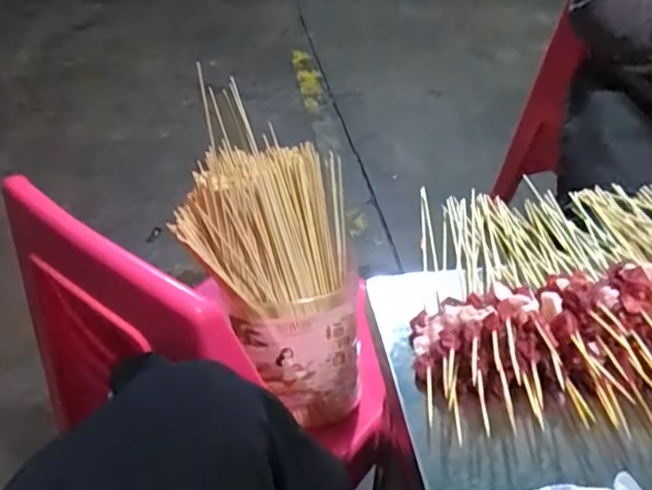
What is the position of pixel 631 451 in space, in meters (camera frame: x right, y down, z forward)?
(0.217, 0.146, 0.432)

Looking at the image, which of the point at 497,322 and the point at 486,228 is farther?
the point at 486,228

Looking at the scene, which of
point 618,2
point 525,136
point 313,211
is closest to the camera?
point 313,211

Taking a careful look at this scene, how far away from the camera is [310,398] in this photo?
674 mm

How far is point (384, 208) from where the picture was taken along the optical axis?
1729mm

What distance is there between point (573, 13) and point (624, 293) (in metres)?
0.64

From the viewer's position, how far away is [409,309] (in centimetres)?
59.5

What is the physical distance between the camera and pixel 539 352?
18.35 inches

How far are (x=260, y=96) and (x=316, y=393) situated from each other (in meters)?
1.27

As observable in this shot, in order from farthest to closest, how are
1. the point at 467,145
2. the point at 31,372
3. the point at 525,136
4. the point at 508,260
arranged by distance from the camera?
the point at 467,145 → the point at 525,136 → the point at 31,372 → the point at 508,260

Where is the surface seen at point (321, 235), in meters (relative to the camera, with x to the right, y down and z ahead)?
(-0.005, -0.011, 0.672)

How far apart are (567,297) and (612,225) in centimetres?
18.5

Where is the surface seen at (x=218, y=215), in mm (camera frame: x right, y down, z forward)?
(-104, -29, 588)

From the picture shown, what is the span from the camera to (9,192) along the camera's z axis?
49.9 cm

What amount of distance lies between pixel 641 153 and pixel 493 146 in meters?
0.94

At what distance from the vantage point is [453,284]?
0.58 m

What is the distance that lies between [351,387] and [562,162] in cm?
52.8

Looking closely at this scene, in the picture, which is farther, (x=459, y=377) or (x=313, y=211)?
(x=313, y=211)

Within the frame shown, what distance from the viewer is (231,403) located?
1.278ft

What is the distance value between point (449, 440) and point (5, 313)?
1131 millimetres

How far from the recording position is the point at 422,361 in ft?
1.56

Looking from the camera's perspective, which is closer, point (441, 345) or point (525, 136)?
point (441, 345)

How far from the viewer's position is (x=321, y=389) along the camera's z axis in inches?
26.18
